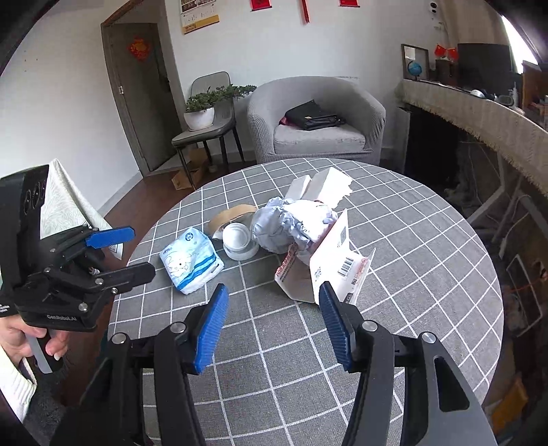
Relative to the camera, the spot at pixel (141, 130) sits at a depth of 188.1 centimeters.
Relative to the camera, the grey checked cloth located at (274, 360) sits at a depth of 14.1 centimeters.
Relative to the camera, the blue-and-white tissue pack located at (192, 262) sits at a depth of 20.9 centimeters.
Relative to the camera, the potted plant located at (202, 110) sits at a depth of 116.4 centimeters.
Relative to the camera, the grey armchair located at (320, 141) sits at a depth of 95.7 centimeters.
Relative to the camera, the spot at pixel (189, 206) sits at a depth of 32.6 centimeters.
